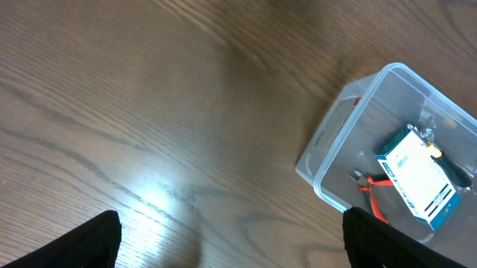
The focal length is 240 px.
Input: How far to the left or right of where the gripper is pointing is the pliers? Answer in a sentence.
Output: Relative to the jaws, the side-to-side position of the pliers is 202 mm right.
Input: How much left-right adjustment before the fingers are lined up with the container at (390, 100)? Answer in a sentence.
Output: Measured left/right from the fingertips, the container sits 234 mm right.
Input: How far past the fingertips, in the pointing direction, is the container? Answer in a sentence.
Output: In the gripper's forward direction, the gap from the tips to the container measures 290 mm.
